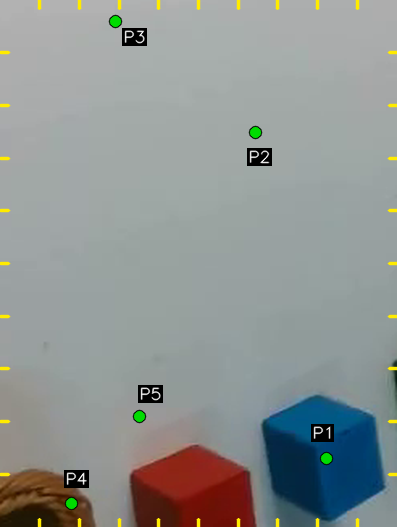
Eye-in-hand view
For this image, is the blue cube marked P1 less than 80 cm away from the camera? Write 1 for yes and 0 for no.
1

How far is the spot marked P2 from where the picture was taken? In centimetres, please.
59.8 cm

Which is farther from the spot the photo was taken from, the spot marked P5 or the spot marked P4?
the spot marked P5

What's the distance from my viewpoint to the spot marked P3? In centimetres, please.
53.0 cm

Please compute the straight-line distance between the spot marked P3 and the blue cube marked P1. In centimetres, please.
27.9 cm

